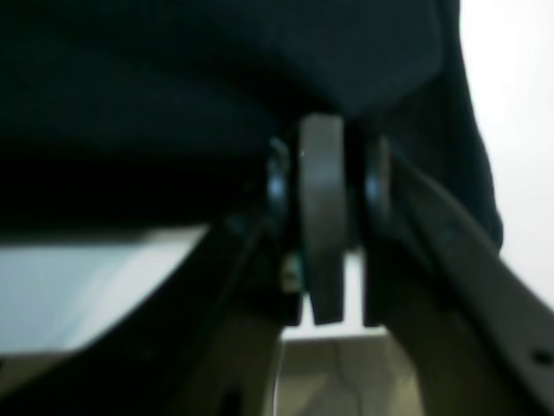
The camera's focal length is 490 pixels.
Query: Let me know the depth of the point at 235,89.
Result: 142 millimetres.
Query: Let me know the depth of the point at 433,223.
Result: 78 millimetres.
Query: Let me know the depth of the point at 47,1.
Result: 128 millimetres.
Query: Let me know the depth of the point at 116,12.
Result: 130 millimetres.
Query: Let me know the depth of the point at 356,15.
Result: 144 millimetres.
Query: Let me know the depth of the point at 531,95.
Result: 185 millimetres.
